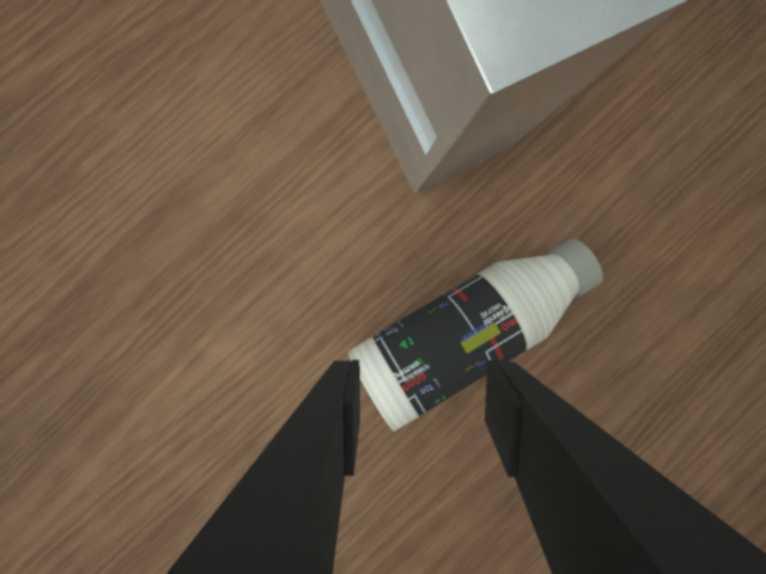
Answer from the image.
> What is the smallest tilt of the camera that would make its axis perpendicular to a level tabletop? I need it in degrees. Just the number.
4
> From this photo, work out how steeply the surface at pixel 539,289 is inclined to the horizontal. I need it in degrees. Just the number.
25
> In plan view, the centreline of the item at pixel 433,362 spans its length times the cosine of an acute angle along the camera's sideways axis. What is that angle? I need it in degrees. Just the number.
31
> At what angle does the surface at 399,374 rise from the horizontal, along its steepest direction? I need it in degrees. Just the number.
12
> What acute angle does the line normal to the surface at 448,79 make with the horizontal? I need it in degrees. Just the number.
0
